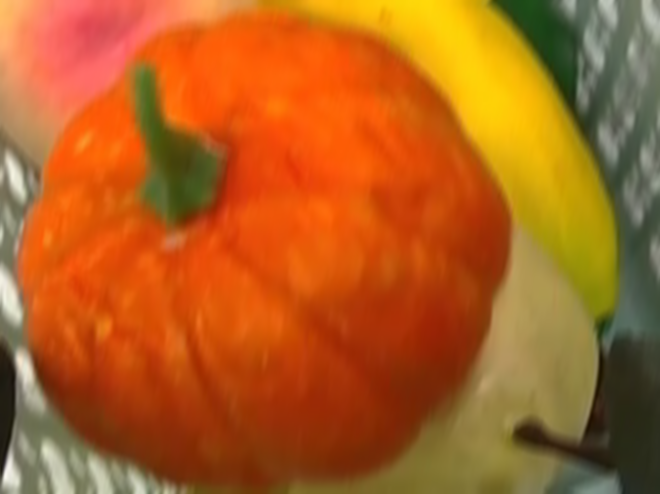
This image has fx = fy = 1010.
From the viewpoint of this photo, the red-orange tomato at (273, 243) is 160 mm away.
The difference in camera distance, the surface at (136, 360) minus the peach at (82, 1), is -73 mm.
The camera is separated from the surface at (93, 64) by 237 mm.
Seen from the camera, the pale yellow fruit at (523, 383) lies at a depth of 188 mm.
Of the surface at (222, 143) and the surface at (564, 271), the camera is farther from the surface at (564, 271).
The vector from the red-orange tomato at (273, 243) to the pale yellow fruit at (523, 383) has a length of 59 mm.
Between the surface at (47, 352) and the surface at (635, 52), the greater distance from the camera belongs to the surface at (635, 52).
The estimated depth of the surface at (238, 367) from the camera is 160 mm.
